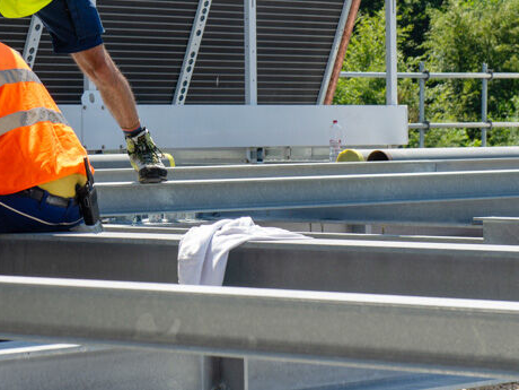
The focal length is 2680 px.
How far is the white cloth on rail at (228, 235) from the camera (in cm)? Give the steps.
Opposite edges: (177, 272), (309, 238)
True size ≈ 37.5 cm
Size in the image = √((309 - 177)² + (272 - 238)²) = 136 px
Depth = focal length · true size / size in the image = 2680 · 37.5 / 136 = 739.0 cm
